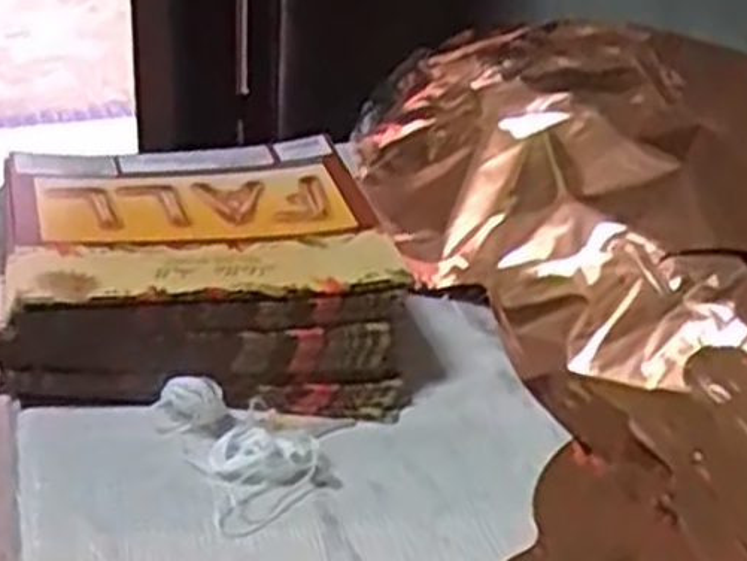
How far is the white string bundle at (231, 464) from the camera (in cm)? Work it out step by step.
Opposite edges: (175, 377), (266, 526)
Actual size ≈ 8.4 cm
Apparent size = √((266 − 175)² + (526 − 377)²) = 175 px
Focal length ≈ 1090 px
Distance = focal length × actual size / apparent size = 1090 × 8.4 / 175 = 52.3 cm
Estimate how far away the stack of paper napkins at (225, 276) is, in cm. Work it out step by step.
Opposite edges: (0, 276), (412, 279)
Actual size ≈ 23.0 cm
Apparent size = √((412 − 0)² + (279 − 276)²) = 412 px
Distance = focal length × actual size / apparent size = 1090 × 23.0 / 412 = 60.8 cm
